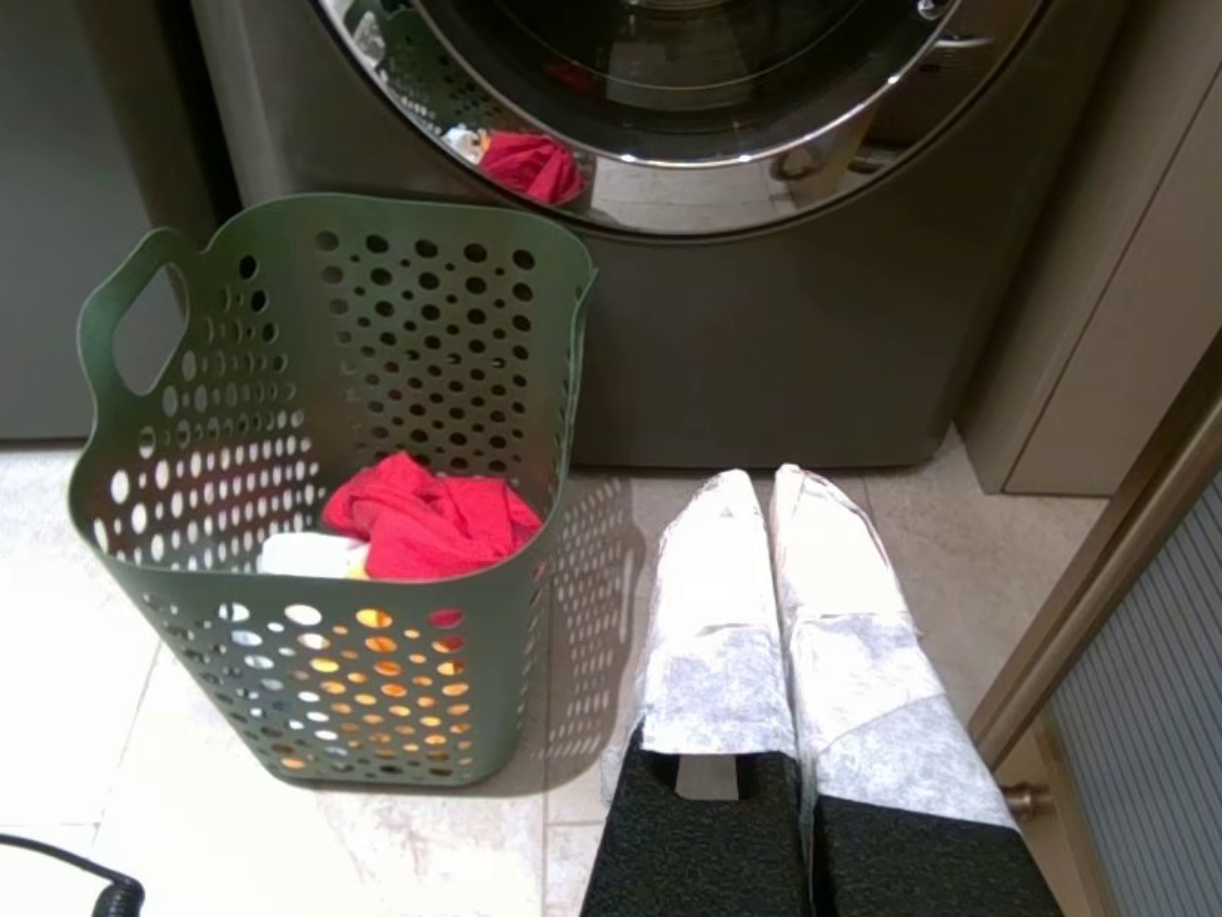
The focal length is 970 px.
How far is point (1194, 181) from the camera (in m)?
0.78
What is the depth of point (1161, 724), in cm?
58.4
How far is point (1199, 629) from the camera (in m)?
0.55
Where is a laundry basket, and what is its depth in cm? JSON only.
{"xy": [356, 698], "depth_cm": 62.2}
